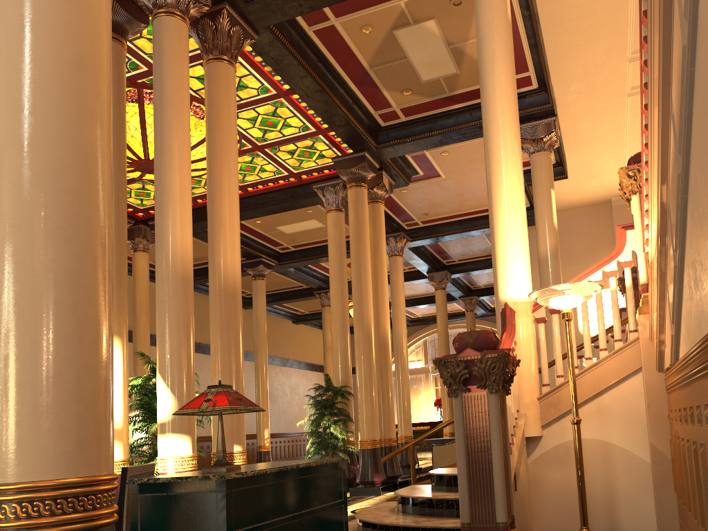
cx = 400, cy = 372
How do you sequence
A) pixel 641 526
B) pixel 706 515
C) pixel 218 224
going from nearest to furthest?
1. pixel 706 515
2. pixel 641 526
3. pixel 218 224

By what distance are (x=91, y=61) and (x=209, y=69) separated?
5.73 meters

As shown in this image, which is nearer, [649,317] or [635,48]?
[649,317]

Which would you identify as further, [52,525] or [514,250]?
[514,250]

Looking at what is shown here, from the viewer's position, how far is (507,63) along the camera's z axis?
18.7 ft

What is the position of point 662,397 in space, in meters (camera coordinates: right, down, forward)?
(2.16, 0.21, 4.95)

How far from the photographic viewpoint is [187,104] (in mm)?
6110

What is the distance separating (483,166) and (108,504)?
1151 cm

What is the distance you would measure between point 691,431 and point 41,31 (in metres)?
3.57

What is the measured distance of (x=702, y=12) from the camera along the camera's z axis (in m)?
2.20

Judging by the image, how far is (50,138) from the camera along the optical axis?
1.72 meters

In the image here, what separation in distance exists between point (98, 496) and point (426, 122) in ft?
31.4

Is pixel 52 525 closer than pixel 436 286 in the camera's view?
Yes

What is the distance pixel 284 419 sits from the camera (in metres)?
24.0

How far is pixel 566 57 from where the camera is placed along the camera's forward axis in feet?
29.0

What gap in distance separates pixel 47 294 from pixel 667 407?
180 inches

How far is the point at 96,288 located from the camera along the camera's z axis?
1.78m

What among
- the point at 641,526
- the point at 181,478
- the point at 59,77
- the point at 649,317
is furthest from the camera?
the point at 641,526

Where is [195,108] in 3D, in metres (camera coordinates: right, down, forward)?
(-3.14, -3.95, 8.99)

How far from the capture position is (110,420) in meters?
1.82

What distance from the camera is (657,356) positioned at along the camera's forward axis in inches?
190

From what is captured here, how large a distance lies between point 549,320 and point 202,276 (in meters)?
11.7

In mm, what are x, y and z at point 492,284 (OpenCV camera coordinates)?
(3308, -3236, 22082)
